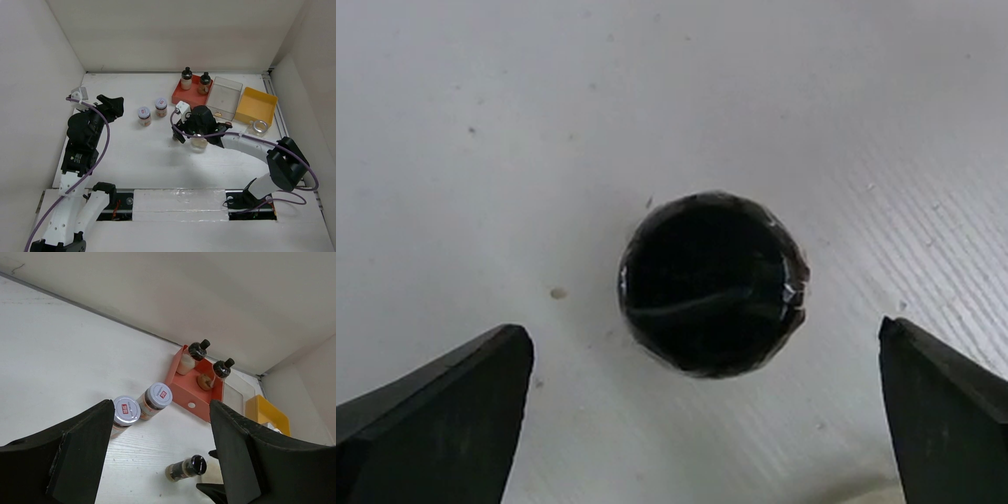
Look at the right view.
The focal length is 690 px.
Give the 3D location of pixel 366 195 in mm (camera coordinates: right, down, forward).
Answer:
(-114, -21, 268)

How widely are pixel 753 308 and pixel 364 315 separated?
0.572ft

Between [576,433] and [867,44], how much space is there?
18.1 cm

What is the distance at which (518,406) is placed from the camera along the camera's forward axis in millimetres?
146

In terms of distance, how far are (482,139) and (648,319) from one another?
14.6cm

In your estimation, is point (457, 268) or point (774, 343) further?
point (457, 268)

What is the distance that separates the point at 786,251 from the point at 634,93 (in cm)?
13.4

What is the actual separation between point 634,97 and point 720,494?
14.9 centimetres

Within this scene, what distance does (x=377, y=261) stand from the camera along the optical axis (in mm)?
265

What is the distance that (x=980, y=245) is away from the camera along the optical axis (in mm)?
247

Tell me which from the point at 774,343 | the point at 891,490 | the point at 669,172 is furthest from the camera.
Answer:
the point at 669,172

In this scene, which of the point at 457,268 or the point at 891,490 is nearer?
the point at 891,490

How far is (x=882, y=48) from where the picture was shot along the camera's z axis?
257 mm

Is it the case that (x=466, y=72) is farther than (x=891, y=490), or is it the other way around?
(x=466, y=72)

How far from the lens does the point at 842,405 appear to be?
9.67 inches

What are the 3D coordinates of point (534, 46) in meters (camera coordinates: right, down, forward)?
(-0.052, -0.079, 0.269)

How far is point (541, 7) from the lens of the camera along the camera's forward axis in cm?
27.0

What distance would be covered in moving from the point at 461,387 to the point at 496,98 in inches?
6.91

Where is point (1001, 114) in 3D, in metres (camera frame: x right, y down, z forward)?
(0.125, -0.052, 0.251)

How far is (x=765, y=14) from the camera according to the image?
0.861 ft

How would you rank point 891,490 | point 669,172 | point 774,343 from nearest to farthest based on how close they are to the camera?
point 774,343 < point 891,490 < point 669,172

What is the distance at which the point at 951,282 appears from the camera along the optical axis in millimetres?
247

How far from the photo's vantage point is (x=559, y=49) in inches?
10.54
